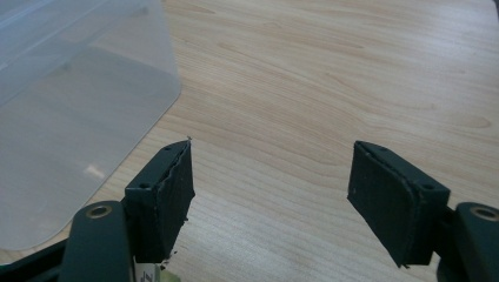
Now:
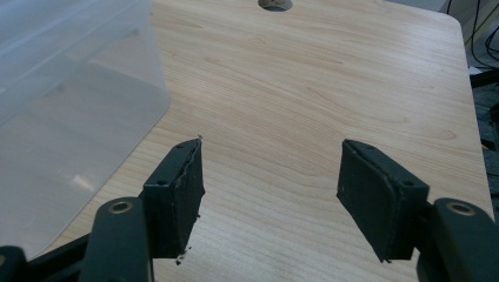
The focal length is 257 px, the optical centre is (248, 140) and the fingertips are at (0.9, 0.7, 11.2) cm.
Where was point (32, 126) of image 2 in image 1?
[36, 107]
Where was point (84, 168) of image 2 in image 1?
[93, 154]
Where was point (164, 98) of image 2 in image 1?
[175, 84]
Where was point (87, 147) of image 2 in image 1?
[96, 132]
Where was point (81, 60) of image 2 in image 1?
[86, 40]
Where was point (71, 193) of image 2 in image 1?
[81, 179]
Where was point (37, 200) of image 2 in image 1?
[46, 185]
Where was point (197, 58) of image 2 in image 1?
[209, 43]
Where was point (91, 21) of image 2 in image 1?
out of view
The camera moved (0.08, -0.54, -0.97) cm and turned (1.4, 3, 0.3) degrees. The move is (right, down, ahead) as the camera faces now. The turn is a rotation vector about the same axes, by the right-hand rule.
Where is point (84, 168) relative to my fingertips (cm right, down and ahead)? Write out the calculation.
Match in image 1: (93, 154)
Lens distortion: small, but there's too little parallax to triangulate reliably
Depth by eye: about 16.6 cm
Right of the camera: about -10.8 cm
Down from the camera: about 1.8 cm
Offset = (right, down, depth) - fingertips = (-10.8, 1.8, 16.6) - (0.9, 0.7, 11.2) = (-11.7, 1.1, 5.4) cm
Between the fingers? no
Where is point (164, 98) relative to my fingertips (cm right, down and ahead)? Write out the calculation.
Match in image 1: (175, 84)
Lens distortion: small
Corrected for the turn = (175, 84) rotated by (-1.4, -3, -0.3) degrees = (160, 90)
Shift in y = 90 - 98 = -8 px, too small to triangulate
Depth by eye: about 22.4 cm
Right of the camera = (x - centre x) * depth / focal length = (164 - 248) * 22.4 / 257 = -7.3 cm
Down from the camera = (y - centre y) * depth / focal length = (98 - 140) * 22.4 / 257 = -3.7 cm
Offset = (right, down, depth) - fingertips = (-7.3, -3.7, 22.4) - (0.9, 0.7, 11.2) = (-8.2, -4.4, 11.2) cm
Between the fingers? no
